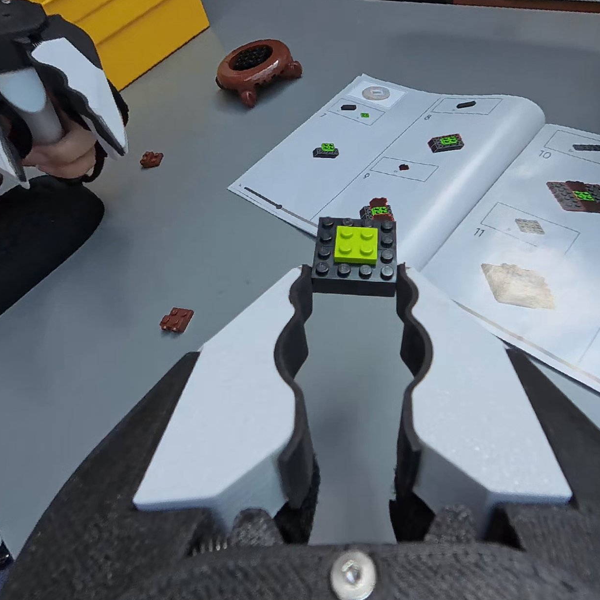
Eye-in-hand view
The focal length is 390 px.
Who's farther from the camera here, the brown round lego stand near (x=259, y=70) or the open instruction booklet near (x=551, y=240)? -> The brown round lego stand
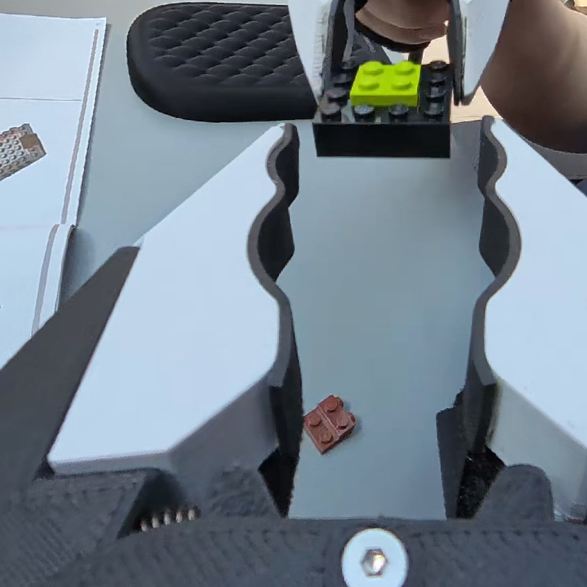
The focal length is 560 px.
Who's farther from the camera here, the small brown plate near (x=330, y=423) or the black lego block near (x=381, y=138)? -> The small brown plate
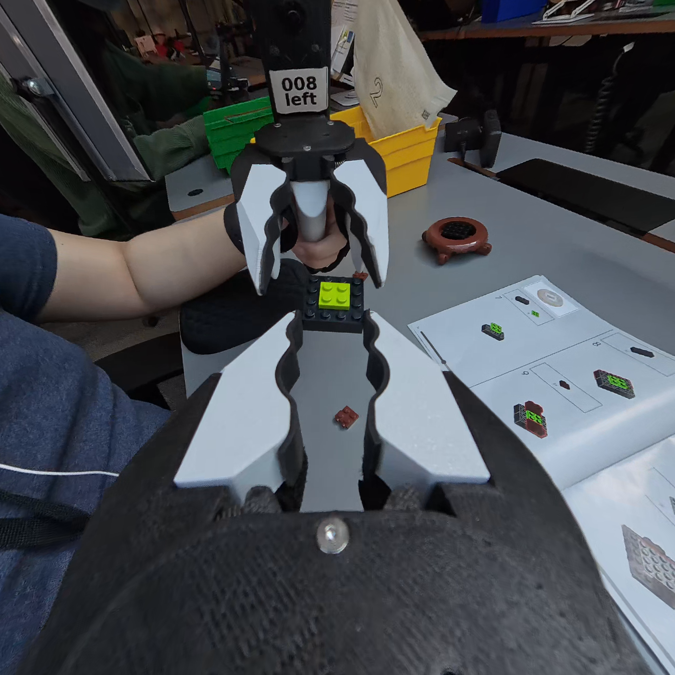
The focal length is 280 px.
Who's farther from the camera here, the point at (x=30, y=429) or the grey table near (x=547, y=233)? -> The grey table near (x=547, y=233)
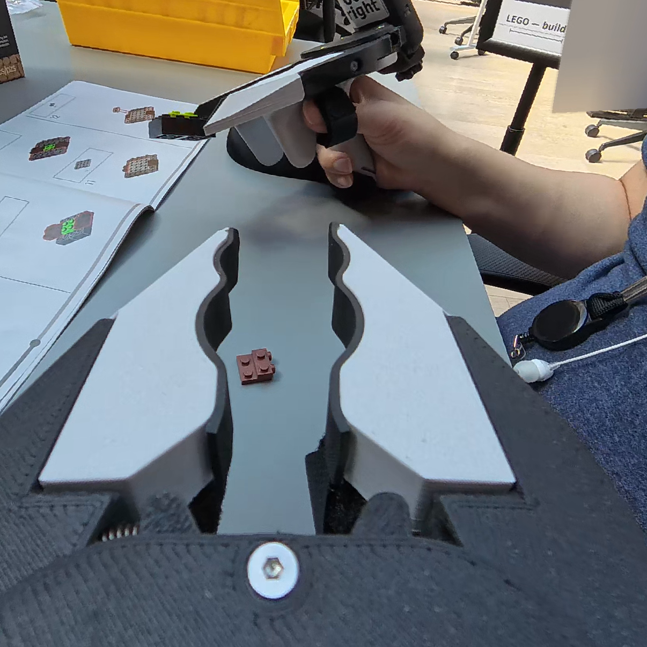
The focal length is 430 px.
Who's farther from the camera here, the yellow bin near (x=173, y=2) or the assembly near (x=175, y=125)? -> The yellow bin
